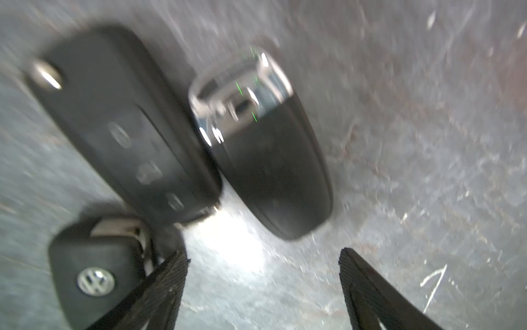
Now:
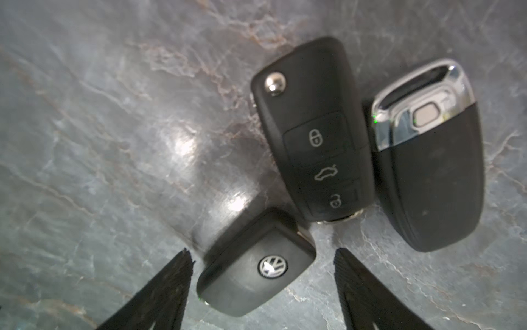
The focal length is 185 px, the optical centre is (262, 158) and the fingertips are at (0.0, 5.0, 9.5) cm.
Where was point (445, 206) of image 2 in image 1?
[295, 194]
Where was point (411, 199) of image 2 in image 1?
[257, 192]
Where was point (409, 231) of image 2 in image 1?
[269, 223]
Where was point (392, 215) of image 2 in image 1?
[249, 209]
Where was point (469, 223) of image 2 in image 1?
[324, 207]
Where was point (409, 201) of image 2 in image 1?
[256, 194]
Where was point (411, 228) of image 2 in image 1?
[270, 220]
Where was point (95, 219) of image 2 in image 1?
out of view
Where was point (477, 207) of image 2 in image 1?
[326, 192]
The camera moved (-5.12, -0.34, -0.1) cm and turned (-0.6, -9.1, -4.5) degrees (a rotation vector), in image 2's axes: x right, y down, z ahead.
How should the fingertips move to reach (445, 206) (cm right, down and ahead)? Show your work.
Same point in image 1: (295, 194)
Lens distortion: small
Without the rotation = (295, 194) rotated by (0.6, 9.1, 4.5) degrees = (323, 197)
Disparity in x = 323 - 445 = -122 px
Pixels from centre = 323 - 262 = 61 px
Depth = (focal length · move right - pixels from centre · move ahead) / disparity = (185 · (-5.12) - 61 · (-0.1)) / (-122) = (-947.2 - (-6.1)) / (-122) = -941.1 / (-122) = 7.7 cm
Right of the camera = (x - centre x) · depth / focal length = (445 - 262) · 7.7 / 185 = 7.6 cm
Down from the camera = (y - centre y) · depth / focal length = (206 - 158) · 7.7 / 185 = 2.0 cm
From the fingertips = (right, down, depth) - fingertips = (7.6, 2.0, 7.7) - (0.0, 5.0, 9.5) = (7.6, -3.0, -1.8) cm
Would closing now pinch that exact spot? no
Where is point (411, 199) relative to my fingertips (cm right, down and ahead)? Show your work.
Same point in image 1: (257, 192)
Lens distortion: small
Without the rotation = (257, 192) rotated by (0.6, 9.1, 4.5) degrees = (284, 191)
Disparity in x = 284 - 411 = -127 px
Pixels from centre = 284 - 262 = 22 px
Depth = (focal length · move right - pixels from centre · move ahead) / disparity = (185 · (-5.12) - 22 · (-0.1)) / (-127) = (-947.2 - (-2.2)) / (-127) = -945 / (-127) = 7.4 cm
Right of the camera = (x - centre x) · depth / focal length = (411 - 262) · 7.4 / 185 = 6.0 cm
Down from the camera = (y - centre y) · depth / focal length = (199 - 158) · 7.4 / 185 = 1.6 cm
From the fingertips = (right, down, depth) - fingertips = (6.0, 1.6, 7.4) - (0.0, 5.0, 9.5) = (6.0, -3.4, -2.1) cm
Would closing now pinch that exact spot? no
